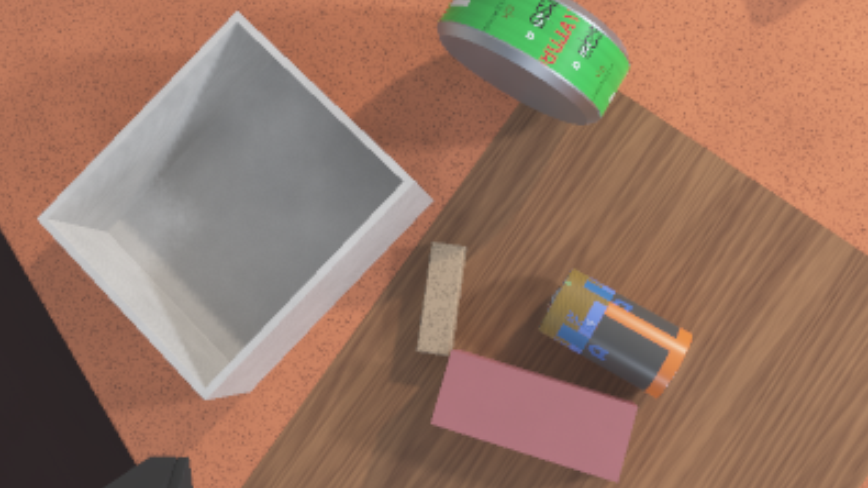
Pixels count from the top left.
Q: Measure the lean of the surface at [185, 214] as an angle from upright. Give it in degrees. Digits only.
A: 90
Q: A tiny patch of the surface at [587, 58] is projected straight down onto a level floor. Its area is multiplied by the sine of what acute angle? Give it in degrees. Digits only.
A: 49
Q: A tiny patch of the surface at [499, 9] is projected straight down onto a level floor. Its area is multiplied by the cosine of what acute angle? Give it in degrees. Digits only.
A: 19
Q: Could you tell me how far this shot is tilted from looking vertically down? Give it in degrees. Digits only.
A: 8
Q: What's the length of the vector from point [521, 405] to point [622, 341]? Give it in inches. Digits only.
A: 2
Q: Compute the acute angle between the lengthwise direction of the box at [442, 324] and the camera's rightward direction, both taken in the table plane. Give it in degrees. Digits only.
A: 82
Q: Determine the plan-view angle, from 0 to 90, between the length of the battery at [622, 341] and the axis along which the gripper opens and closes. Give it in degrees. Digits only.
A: 31
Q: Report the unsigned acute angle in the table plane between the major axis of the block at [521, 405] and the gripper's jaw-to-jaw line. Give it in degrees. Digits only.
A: 17
